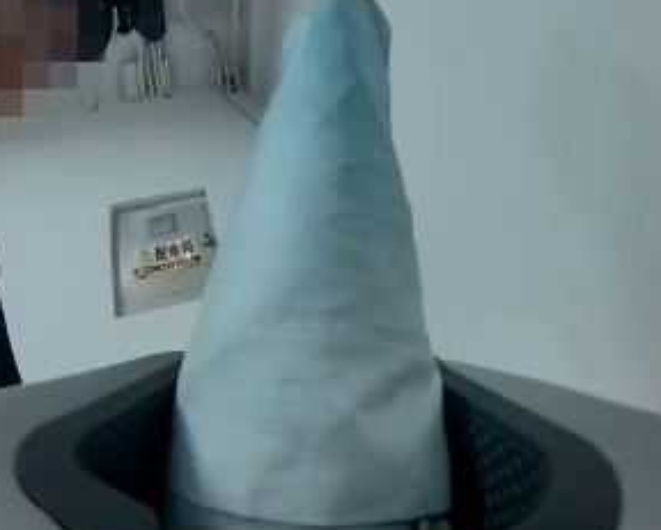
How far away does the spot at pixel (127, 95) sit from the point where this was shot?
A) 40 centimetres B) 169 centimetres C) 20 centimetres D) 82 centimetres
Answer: B)
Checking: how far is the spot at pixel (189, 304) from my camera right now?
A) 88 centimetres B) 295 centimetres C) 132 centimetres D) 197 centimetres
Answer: C)
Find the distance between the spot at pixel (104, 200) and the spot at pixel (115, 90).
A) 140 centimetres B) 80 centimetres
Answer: B)
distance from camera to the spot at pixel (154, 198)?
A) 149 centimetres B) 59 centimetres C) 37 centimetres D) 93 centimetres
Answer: A)
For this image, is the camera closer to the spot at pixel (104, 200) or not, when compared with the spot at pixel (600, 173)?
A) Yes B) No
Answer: B)
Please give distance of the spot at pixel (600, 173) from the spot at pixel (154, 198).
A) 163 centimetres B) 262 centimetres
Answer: A)
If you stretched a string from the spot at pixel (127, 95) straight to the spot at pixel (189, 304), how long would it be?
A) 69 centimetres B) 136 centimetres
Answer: B)
